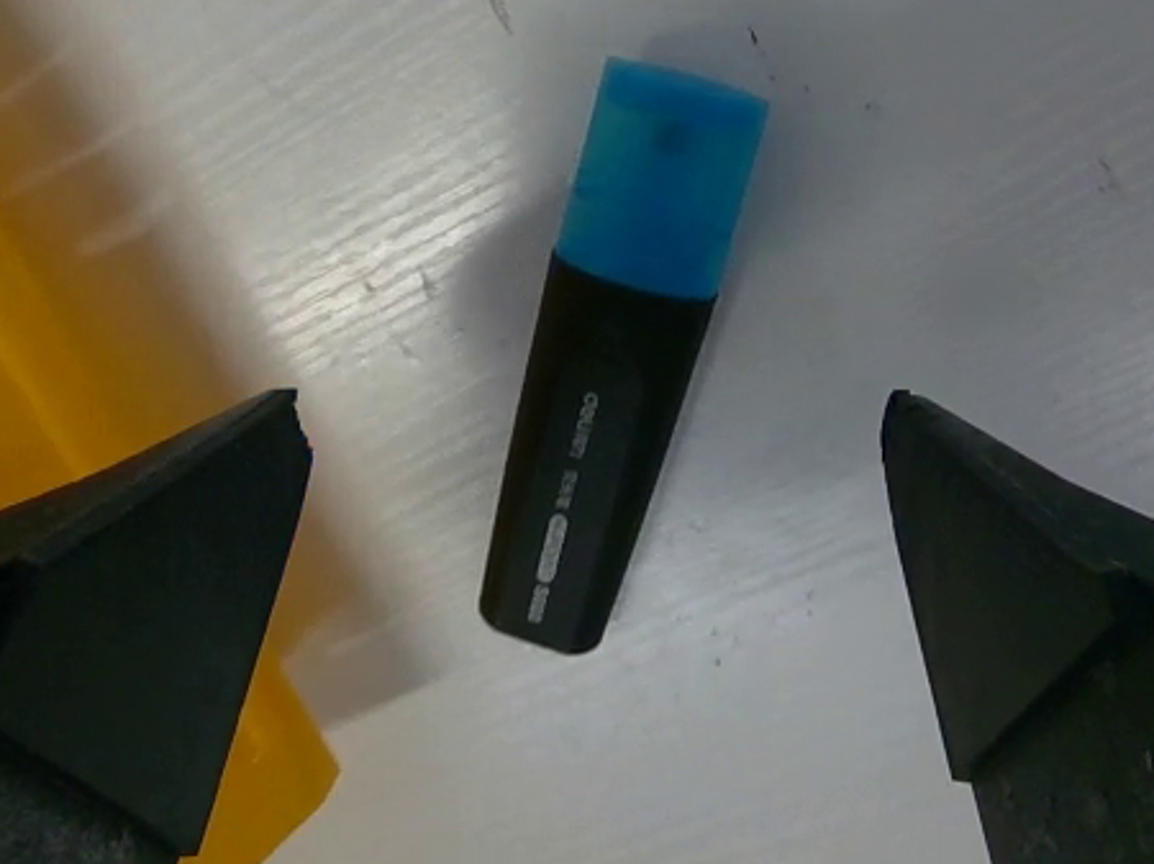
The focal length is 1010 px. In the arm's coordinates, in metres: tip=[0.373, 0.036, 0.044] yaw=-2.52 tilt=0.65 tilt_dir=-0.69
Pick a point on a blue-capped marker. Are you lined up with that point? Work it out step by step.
Blue-capped marker: at (673, 137)
Where the gripper would land if lowered vertically: (610, 389)
Gap right in the picture ~ 0.010 m
Gap up in the picture ~ 0.041 m
Picture right, in the arm's axes = (cos(yaw), sin(yaw)) = (cos(-2.52), sin(-2.52)) = (-0.813, -0.582)
Picture up, in the arm's axes = (-sin(yaw), cos(yaw)) = (0.582, -0.813)
Move = gap right * picture right + gap up * picture up = 0.010 * (-0.813, -0.582) + 0.041 * (0.582, -0.813) = (0.016, -0.039) m
New position = tip + move = (0.373, 0.036) + (0.016, -0.039) = (0.389, -0.003) m
Distance to move = sqrt(0.016**2 + (-0.039)**2) = 0.042 m
Lined up (within 0.02 m)? 0.042 >= 0.02, so no
